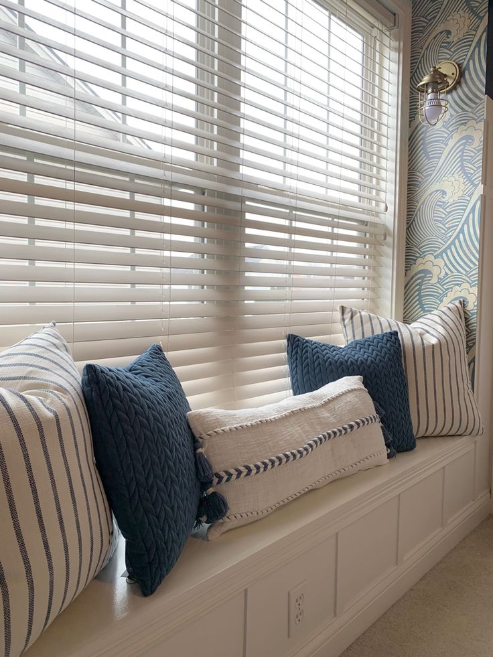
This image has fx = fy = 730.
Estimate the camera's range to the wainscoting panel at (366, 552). It's 1.995 m away.
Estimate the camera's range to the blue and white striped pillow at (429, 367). It's 2.386 m away.
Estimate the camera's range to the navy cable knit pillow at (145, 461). It's 1.475 m away.
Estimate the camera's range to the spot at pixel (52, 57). It's 1.700 m away.
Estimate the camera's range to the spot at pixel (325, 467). It's 1.883 m away.
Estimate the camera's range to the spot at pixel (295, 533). It's 1.706 m away.
